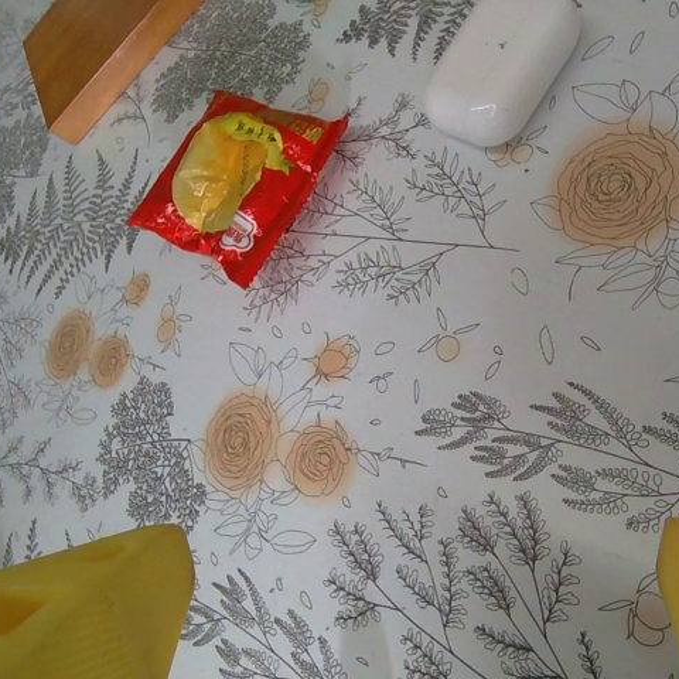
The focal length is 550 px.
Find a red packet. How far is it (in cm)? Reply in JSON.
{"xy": [239, 180], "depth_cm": 24.8}
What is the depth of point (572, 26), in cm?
19.0
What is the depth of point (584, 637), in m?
0.151
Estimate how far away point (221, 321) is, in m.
0.251
